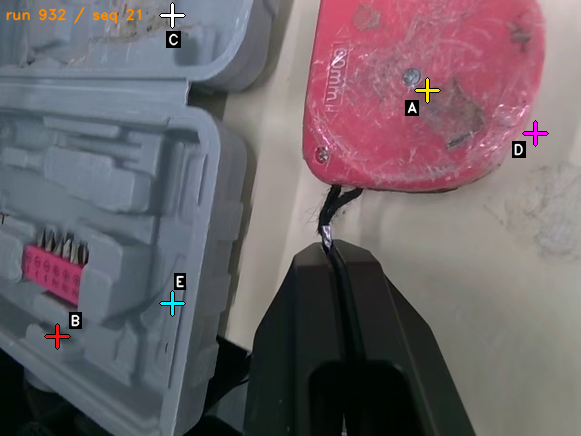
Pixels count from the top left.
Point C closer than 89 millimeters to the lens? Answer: no
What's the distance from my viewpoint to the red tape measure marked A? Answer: 86 millimeters
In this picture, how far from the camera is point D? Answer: 86 millimeters
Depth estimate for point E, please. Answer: 134 millimeters
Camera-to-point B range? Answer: 164 millimeters
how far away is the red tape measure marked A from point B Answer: 183 millimeters
